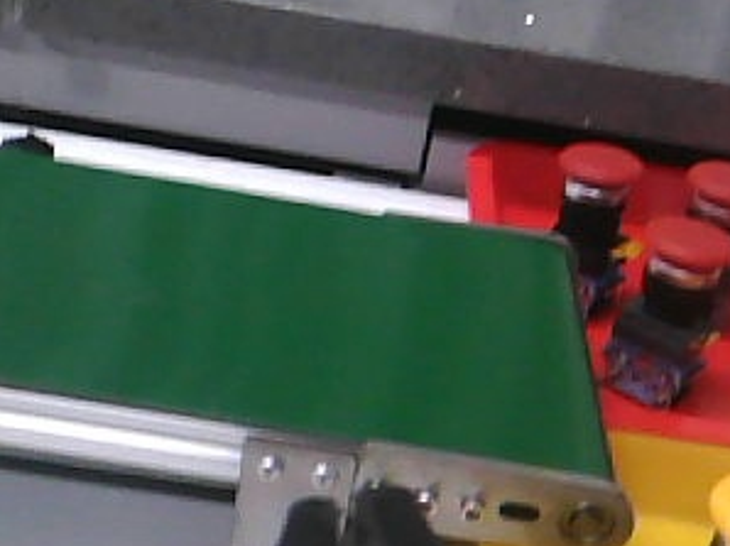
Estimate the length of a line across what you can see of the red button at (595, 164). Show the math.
Actual size ≈ 3.6 cm
Edges: (559, 157), (641, 173)
Size in the image = sqrt((641 - 559)^2 + (173 - 157)^2) = 84 px
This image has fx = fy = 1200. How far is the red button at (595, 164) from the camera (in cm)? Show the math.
Depth = focal length * actual size / size in the image = 1200 * 3.6 / 84 = 51.4 cm
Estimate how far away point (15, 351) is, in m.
0.363
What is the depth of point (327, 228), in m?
0.462
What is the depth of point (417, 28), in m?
0.614
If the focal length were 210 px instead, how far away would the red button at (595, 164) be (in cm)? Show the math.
Depth = focal length * actual size / size in the image = 210 * 3.6 / 84 = 9.0 cm
